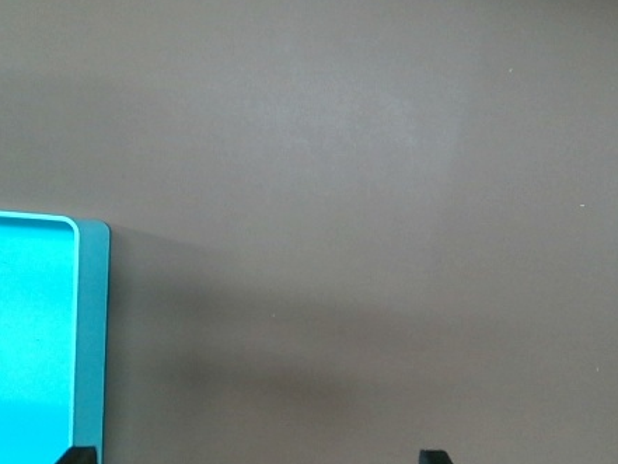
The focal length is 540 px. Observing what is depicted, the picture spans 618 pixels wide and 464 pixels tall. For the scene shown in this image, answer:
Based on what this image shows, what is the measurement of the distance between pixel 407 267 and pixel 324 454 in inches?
8.56

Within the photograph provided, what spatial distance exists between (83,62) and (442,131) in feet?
1.185

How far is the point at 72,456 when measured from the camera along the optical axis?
137 mm

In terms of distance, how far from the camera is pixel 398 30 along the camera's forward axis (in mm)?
540

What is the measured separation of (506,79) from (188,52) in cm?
31.4

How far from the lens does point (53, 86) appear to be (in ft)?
1.758

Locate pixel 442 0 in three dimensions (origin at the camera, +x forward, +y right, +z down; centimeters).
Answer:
(53.9, 12.9, -22.4)

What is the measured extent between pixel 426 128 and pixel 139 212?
0.300m

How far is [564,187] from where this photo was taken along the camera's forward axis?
0.554 meters

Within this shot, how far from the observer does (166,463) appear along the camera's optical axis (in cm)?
56.3

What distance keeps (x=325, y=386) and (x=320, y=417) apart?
0.034 metres

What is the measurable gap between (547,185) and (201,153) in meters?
0.349

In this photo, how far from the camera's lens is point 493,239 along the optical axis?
1.822 ft

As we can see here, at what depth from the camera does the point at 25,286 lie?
54.6cm

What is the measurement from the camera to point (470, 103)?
54.6 centimetres

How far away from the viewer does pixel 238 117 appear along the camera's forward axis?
1.777 feet

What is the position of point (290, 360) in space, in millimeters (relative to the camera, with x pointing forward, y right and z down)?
(559, -19, 134)

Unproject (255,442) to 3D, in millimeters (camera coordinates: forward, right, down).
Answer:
(564, -56, 223)
